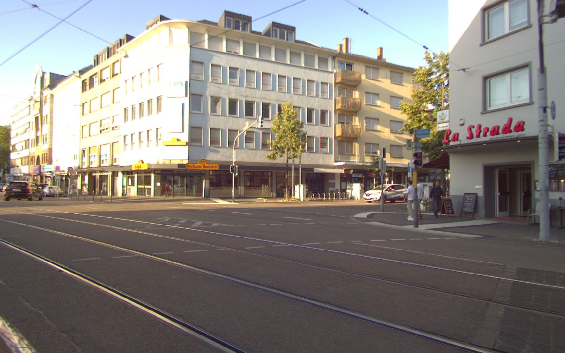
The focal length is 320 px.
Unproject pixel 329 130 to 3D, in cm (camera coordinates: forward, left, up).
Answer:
(3727, -537, 509)

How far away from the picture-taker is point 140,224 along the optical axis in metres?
11.7

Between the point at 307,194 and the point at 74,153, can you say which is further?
the point at 74,153

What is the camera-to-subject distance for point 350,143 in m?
38.7

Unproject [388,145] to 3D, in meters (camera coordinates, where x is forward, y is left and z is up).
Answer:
(41.21, -13.31, 3.76)

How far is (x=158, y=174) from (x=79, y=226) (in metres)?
21.7

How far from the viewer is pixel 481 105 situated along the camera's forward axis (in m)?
15.2

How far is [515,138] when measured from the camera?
12.2 meters

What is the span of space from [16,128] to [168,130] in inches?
2529

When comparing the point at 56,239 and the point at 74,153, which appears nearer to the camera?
the point at 56,239

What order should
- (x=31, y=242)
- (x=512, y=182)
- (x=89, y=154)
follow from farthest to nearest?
(x=89, y=154) → (x=512, y=182) → (x=31, y=242)

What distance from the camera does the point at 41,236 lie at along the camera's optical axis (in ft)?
28.6

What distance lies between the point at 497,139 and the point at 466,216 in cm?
440

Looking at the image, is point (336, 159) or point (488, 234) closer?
point (488, 234)

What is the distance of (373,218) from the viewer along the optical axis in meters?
15.7

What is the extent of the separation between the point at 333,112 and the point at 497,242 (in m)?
29.2

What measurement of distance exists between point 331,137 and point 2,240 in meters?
32.5

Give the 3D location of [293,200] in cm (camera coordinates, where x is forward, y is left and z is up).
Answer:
(3103, -101, -219)

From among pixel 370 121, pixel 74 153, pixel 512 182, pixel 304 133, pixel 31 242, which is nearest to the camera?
pixel 31 242

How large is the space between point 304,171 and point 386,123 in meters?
14.3

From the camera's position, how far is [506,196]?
16.2 meters

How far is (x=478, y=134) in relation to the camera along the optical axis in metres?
13.8

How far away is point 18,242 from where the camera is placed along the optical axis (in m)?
7.68
